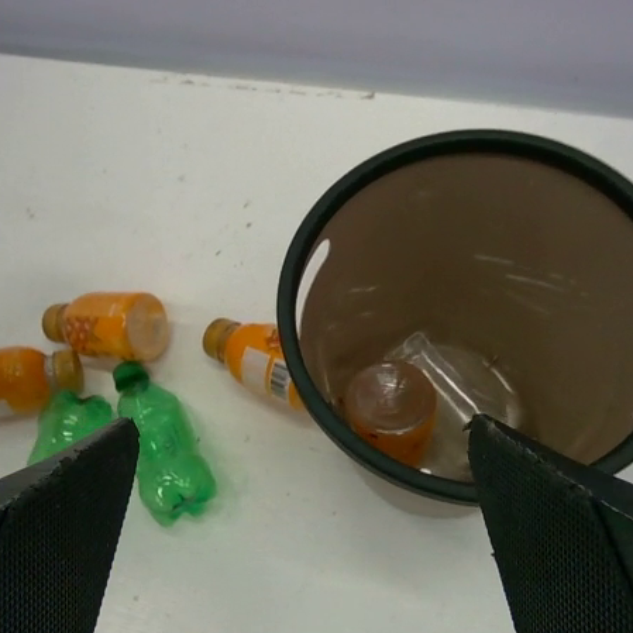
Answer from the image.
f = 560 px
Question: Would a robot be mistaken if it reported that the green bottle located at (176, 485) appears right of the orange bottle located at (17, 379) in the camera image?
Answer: No.

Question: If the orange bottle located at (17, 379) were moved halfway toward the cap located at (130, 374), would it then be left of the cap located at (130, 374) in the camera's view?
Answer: Yes.

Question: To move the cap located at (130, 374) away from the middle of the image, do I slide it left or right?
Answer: Left.

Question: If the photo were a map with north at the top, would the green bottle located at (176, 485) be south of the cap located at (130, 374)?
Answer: Yes.

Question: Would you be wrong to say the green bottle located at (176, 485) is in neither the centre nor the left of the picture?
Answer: Yes.

